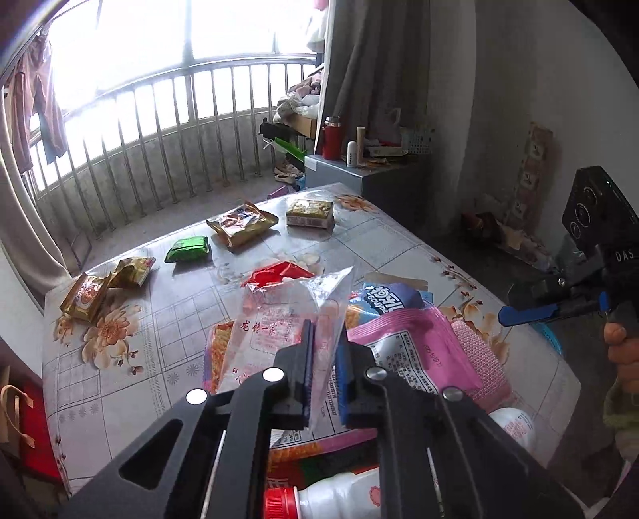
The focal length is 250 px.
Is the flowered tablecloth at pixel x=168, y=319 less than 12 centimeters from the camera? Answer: no
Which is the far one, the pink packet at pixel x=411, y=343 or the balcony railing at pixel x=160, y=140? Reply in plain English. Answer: Probably the balcony railing.
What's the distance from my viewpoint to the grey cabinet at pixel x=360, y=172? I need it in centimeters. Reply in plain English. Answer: I'd estimate 83.4 centimeters.
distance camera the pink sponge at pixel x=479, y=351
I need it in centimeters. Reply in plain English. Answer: I'd say 19.0 centimeters.
